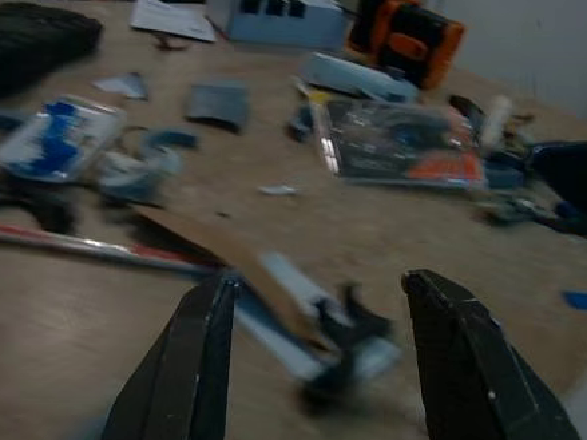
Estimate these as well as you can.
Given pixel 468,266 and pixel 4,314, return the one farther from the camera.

pixel 468,266

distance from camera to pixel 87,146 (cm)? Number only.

34.3

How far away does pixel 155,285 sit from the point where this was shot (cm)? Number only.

27.2

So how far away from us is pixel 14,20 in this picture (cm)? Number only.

46.4

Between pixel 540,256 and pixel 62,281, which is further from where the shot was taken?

pixel 540,256

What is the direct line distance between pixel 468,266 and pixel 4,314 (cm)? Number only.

27.2

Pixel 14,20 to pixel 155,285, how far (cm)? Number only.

33.2

